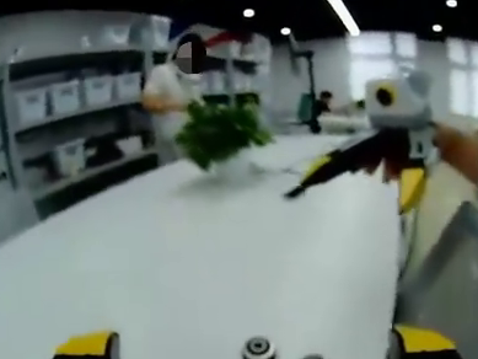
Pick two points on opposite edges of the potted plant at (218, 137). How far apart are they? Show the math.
Real span ~ 33.7 cm
Edge pixels: (176, 137), (270, 137)
Apparent span = 270 - 176 = 94 px
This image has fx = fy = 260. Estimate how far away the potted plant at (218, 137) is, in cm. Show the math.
Distance = focal length * real span / apparent span = 260 * 33.7 / 94 = 93.2 cm
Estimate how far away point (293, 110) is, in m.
4.961
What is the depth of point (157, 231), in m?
0.662
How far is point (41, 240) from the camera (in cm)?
67.7
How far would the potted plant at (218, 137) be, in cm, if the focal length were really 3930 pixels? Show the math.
Distance = focal length * real span / apparent span = 3930 * 33.7 / 94 = 1408.9 cm
